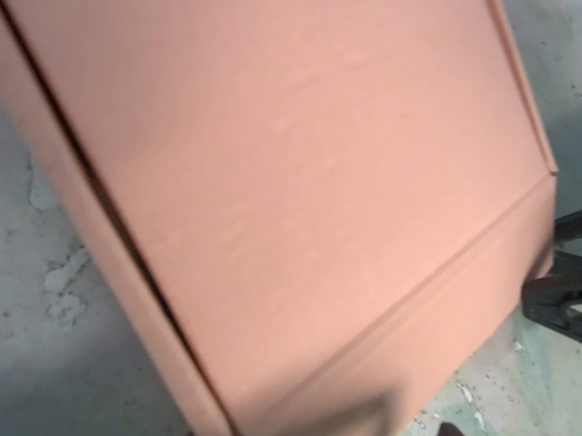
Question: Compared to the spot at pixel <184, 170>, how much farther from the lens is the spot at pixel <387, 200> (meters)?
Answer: The distance from the camera to the spot at pixel <387, 200> exceeds that to the spot at pixel <184, 170> by 0.021 meters.

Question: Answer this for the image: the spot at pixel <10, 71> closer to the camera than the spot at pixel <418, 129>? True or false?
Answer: True.

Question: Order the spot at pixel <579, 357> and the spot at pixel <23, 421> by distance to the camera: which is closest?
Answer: Between the spot at pixel <579, 357> and the spot at pixel <23, 421>, the one closer to the camera is the spot at pixel <23, 421>.

